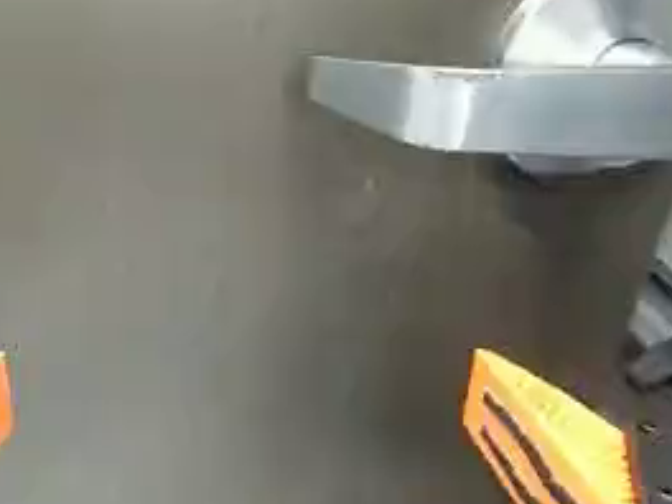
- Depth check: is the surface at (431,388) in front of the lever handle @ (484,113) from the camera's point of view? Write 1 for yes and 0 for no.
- 0
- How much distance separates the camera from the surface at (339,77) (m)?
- The surface at (339,77) has a depth from the camera of 0.212 metres.
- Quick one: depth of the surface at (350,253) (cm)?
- The surface at (350,253) appears at a camera distance of 26.7 centimetres.
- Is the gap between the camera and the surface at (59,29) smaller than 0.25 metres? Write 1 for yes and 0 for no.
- 1
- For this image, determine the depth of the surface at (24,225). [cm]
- The distance from the camera to the surface at (24,225) is 20.8 centimetres.
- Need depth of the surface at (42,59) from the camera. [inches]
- The estimated depth of the surface at (42,59) from the camera is 7.5 inches.
